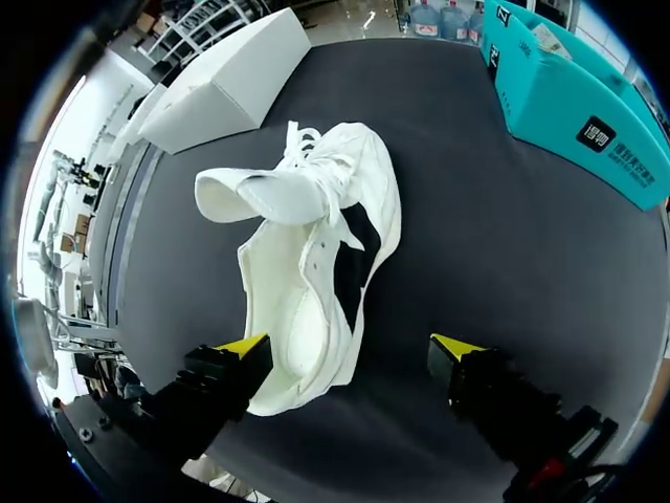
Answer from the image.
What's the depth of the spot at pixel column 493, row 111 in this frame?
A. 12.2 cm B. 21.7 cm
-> B.
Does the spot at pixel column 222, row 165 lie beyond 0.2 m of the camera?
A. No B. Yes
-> B.
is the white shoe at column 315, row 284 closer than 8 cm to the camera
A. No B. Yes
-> A.
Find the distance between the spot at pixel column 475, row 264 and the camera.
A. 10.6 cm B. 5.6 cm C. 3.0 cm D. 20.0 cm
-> D.
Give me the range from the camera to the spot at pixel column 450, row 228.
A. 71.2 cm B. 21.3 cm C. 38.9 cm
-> B.
